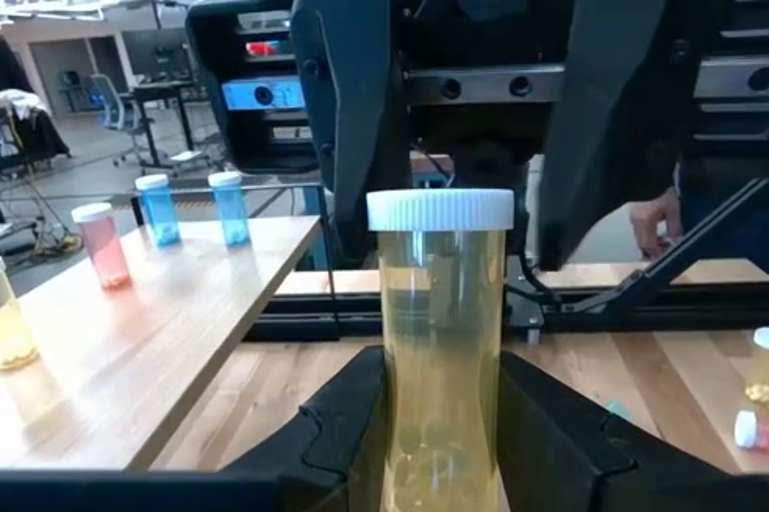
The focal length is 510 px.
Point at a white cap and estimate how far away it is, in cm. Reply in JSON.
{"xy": [405, 209], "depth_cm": 8.6}
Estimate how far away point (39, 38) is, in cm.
469.5
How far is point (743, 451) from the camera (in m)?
0.37
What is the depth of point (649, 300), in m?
0.51
